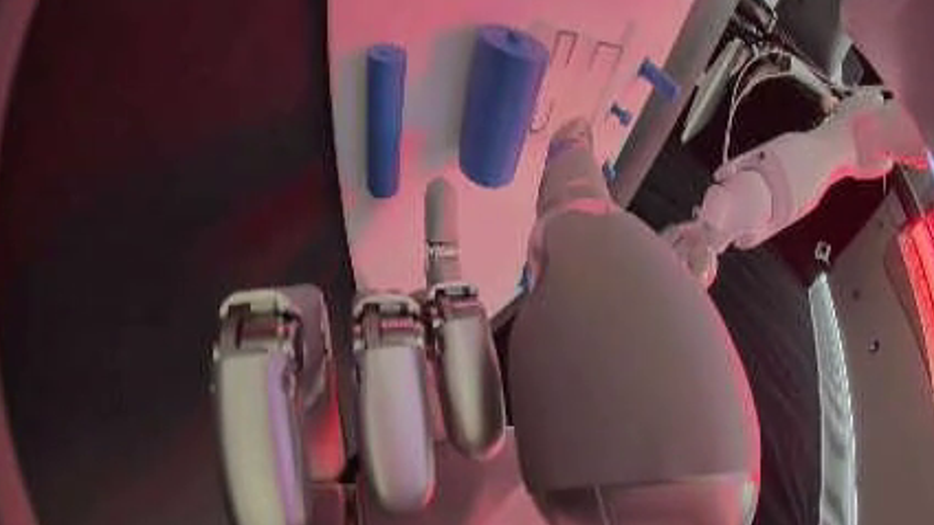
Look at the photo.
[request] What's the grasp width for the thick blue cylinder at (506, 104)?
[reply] Approx. 32 millimeters
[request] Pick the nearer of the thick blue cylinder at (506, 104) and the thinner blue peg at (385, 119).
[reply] The thinner blue peg
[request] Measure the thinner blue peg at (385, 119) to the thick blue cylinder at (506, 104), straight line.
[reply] Approx. 52 millimeters
